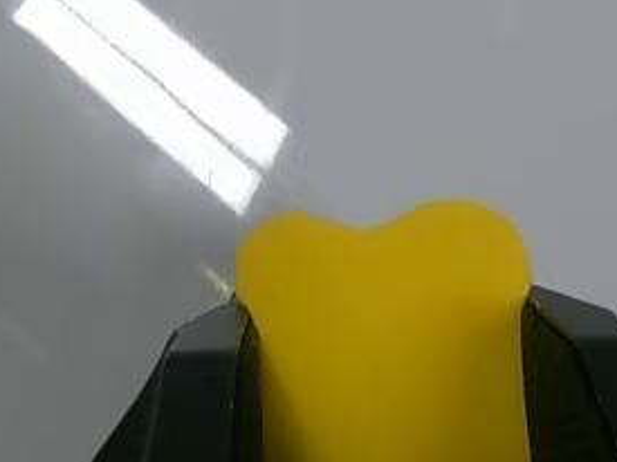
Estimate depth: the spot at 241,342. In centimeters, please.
8.6cm.

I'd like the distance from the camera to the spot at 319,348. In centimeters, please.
9.5cm.

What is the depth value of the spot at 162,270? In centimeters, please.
14.5cm.

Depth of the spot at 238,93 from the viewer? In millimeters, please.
151mm.

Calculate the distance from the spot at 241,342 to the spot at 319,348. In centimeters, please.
1.2cm.

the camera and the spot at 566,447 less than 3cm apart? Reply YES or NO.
NO.

